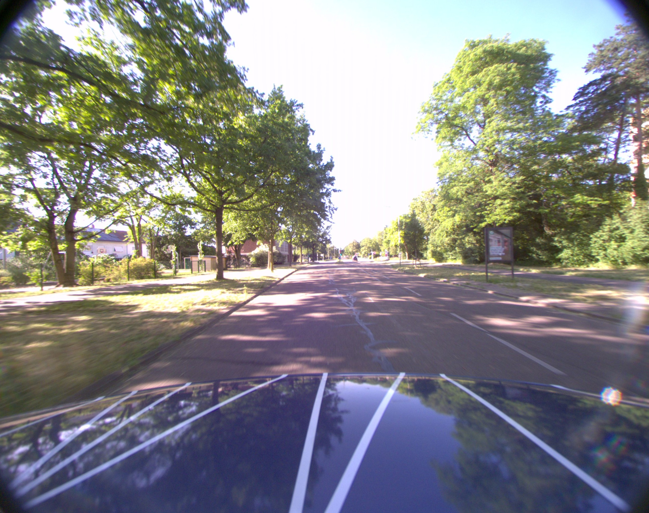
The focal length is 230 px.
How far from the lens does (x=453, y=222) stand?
3055 centimetres

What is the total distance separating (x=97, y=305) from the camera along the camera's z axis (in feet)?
28.1

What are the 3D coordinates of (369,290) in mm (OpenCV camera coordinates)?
(2058, 1475, 10710)

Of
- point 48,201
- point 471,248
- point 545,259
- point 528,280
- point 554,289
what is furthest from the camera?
point 471,248

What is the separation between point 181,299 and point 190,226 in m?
40.3

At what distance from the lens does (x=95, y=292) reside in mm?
12356

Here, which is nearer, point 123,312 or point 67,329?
point 67,329

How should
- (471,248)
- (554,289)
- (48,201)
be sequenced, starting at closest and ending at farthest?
(554,289)
(48,201)
(471,248)

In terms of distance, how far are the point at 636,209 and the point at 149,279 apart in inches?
1550

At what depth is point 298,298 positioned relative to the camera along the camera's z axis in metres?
9.31

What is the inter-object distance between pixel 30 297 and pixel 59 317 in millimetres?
6930

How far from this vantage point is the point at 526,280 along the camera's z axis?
12605 mm

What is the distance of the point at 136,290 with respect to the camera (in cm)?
1279

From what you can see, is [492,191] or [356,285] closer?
[356,285]

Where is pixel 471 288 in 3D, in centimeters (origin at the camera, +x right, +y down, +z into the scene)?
(733, 148, 1145)

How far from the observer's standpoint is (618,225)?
1634cm

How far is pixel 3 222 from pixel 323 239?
65.6 meters

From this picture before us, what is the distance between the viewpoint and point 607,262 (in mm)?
16866

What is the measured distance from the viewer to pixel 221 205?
633 inches

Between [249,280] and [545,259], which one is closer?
[249,280]

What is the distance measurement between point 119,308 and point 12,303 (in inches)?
223

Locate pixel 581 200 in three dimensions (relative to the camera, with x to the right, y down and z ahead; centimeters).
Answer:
(1969, -451, 1758)

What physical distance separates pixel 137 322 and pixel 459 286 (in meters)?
14.0
